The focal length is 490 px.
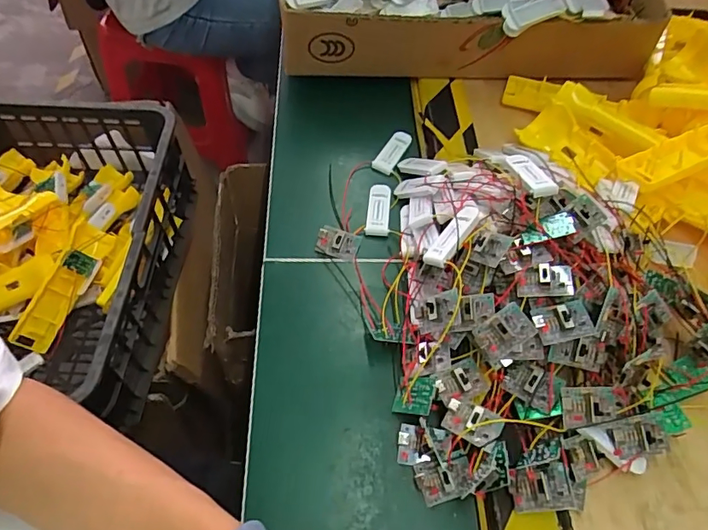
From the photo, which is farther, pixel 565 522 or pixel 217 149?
pixel 217 149

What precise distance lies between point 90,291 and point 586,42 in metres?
0.633

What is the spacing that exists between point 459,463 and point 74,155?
0.691 meters

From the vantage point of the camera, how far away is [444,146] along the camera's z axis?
1.584 ft

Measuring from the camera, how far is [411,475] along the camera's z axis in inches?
13.15

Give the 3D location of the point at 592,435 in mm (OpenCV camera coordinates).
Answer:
(153, 110, 318)

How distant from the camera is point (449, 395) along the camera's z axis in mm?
339

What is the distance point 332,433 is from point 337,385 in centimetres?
3.5

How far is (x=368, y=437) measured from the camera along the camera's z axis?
1.133 feet

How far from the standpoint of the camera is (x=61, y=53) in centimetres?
166.9

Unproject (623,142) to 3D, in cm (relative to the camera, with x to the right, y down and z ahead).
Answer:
(24.0, -10.9, 44.0)

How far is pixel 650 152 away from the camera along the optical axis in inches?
16.60

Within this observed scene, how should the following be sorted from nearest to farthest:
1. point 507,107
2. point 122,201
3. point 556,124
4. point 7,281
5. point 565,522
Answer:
point 565,522 → point 556,124 → point 507,107 → point 7,281 → point 122,201

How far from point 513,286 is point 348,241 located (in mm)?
150

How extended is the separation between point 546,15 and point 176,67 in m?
0.925

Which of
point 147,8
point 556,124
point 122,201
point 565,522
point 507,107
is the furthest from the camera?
point 147,8

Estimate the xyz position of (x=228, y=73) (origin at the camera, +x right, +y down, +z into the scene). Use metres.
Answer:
(-0.311, -0.473, 1.217)

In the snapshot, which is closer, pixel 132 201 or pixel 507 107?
pixel 507 107

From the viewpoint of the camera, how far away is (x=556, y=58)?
20.00 inches

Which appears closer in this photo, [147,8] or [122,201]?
[122,201]

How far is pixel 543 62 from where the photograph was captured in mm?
512

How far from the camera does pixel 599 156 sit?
17.40 inches

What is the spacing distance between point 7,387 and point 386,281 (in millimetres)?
281
